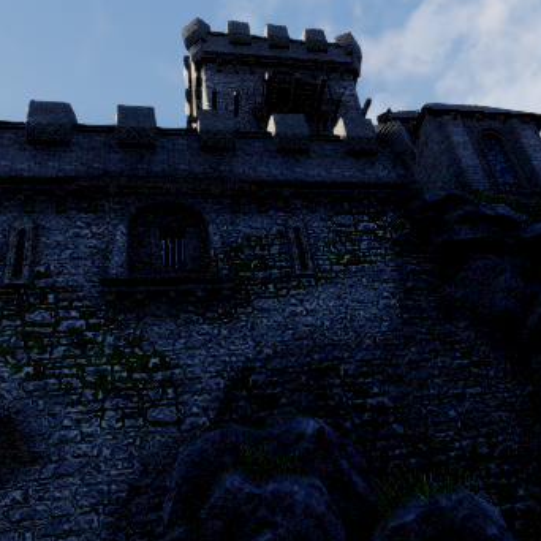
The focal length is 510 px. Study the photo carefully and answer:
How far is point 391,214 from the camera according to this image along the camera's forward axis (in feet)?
67.8

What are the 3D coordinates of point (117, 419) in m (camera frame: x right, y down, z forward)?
(-4.33, 4.35, 14.85)

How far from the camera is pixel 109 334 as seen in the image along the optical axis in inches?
644

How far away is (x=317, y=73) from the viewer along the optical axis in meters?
34.6

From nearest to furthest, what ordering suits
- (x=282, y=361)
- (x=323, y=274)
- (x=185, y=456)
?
(x=185, y=456)
(x=282, y=361)
(x=323, y=274)

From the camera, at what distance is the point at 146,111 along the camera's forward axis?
68.4 ft

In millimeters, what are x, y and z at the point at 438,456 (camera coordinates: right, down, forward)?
(5039, 5555, 14210)

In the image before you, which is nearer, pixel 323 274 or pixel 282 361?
pixel 282 361

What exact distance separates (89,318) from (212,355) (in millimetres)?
4004

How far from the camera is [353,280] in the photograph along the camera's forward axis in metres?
18.6

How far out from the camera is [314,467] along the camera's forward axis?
12026 mm

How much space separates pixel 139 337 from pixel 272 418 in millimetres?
5394

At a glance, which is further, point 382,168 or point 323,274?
point 382,168

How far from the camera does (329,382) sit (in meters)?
15.6

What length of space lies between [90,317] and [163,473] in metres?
5.67

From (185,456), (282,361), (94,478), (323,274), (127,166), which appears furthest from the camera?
(127,166)

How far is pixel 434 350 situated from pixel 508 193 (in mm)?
9371

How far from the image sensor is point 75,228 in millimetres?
18494

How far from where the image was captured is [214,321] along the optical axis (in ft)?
55.7

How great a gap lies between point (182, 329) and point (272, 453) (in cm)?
605

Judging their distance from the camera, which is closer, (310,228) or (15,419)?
(15,419)

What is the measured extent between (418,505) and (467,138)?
18416mm

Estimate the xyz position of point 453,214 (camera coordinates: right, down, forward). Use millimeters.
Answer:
(7115, -2146, 19183)
